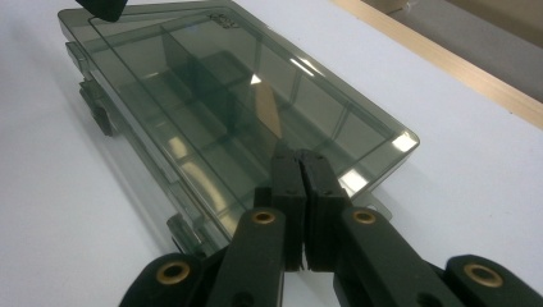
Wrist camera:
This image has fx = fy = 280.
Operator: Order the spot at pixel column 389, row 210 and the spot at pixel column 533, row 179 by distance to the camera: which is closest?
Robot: The spot at pixel column 389, row 210.
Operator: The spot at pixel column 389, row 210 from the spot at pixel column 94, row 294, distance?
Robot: 18.1 cm.
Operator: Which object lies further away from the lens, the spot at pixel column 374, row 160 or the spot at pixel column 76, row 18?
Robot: The spot at pixel column 76, row 18.
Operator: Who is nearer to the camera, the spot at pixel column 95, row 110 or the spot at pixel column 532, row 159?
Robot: The spot at pixel column 95, row 110.
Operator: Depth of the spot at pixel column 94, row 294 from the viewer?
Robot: 13.8 cm.
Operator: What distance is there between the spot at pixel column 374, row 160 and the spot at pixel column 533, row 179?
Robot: 17.1 cm.
